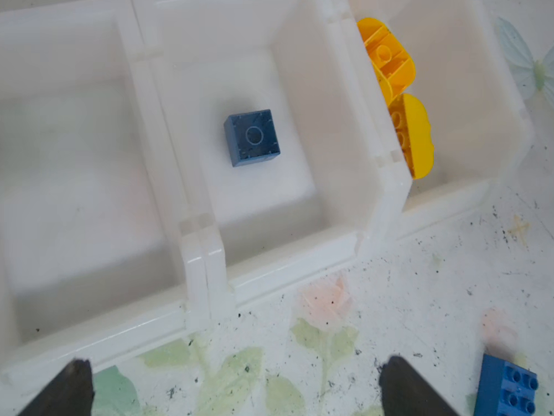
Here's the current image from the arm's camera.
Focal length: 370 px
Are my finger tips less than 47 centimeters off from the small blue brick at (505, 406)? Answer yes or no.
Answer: Yes.
